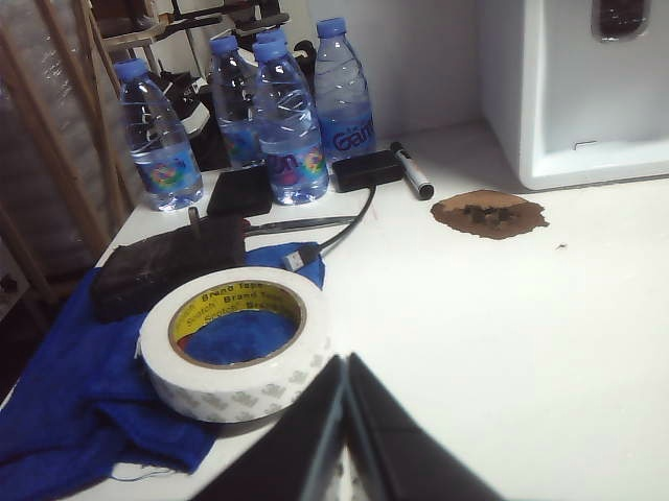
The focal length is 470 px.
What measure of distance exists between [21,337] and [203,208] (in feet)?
4.60

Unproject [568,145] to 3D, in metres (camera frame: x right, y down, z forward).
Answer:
(0.215, -0.102, 0.457)

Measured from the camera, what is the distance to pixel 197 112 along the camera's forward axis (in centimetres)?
218.5

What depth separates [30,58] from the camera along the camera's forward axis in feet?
4.66

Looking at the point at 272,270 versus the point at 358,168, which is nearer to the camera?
the point at 272,270

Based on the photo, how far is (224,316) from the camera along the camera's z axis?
1.095ft

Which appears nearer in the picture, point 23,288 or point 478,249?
point 478,249

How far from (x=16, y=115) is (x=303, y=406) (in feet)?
5.57

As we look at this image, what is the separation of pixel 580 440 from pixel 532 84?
0.29 metres

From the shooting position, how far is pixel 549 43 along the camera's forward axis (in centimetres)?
39.2

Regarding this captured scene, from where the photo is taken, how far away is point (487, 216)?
43.2cm

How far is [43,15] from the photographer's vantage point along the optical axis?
1.50 m

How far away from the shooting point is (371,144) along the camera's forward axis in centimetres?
57.5

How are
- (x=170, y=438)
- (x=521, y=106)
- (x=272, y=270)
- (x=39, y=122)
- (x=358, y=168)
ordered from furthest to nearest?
(x=39, y=122)
(x=358, y=168)
(x=521, y=106)
(x=272, y=270)
(x=170, y=438)

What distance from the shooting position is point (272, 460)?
60 millimetres

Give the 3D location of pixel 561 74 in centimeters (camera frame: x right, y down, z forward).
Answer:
(19.0, -15.5, 41.5)

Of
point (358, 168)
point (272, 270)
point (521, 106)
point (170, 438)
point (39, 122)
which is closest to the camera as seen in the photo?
point (170, 438)

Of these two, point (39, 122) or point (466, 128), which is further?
point (39, 122)

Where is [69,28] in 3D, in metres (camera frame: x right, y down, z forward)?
(-0.941, -0.769, 1.633)

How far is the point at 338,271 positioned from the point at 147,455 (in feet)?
0.64

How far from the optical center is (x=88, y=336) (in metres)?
0.34

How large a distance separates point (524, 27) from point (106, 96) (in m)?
1.77

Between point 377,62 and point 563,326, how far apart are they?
41.1 centimetres
